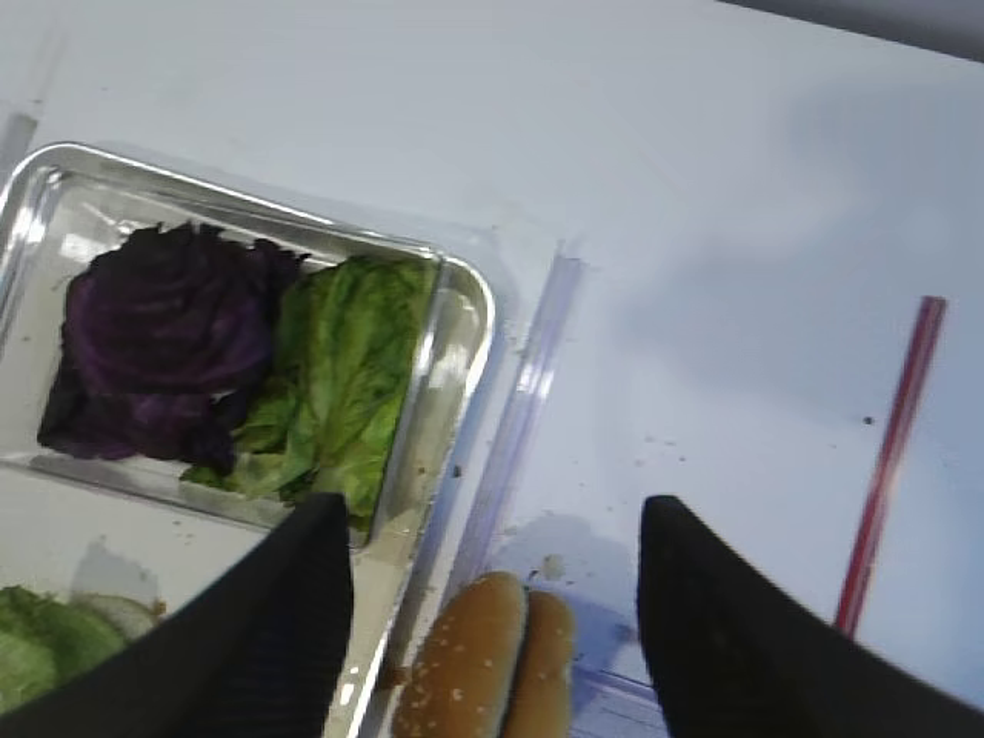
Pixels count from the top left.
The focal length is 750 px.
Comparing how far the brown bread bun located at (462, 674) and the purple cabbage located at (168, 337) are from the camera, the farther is the purple cabbage.
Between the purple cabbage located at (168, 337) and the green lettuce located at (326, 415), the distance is 3.0 in.
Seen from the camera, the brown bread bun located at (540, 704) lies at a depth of 10.4 in.
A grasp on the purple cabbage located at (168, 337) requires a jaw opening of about 3.9 in.
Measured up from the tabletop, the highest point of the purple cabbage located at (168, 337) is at 2.1 in.
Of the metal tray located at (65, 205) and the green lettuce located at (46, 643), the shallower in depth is the green lettuce.
